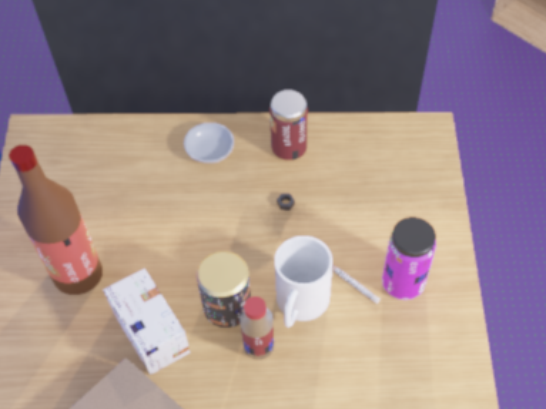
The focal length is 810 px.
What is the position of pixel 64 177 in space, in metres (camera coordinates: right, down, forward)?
(-0.342, -0.043, 1.403)

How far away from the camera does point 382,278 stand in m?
1.26

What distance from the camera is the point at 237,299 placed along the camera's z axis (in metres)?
1.17

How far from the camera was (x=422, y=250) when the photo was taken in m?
1.14

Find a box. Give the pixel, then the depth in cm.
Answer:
[147,321], 116.8 cm

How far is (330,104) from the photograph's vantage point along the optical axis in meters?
1.91

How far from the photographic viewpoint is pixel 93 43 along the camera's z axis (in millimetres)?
1762

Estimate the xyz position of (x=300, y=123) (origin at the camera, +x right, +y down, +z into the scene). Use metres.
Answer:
(0.045, -0.131, 1.334)

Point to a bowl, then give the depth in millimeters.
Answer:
(208, 143), 1433 millimeters

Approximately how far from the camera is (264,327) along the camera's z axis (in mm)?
1129

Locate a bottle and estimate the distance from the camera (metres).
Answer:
(257, 328), 1.126 metres

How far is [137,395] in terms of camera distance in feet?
3.72

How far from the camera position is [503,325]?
7.391 feet

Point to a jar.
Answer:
(408,257)
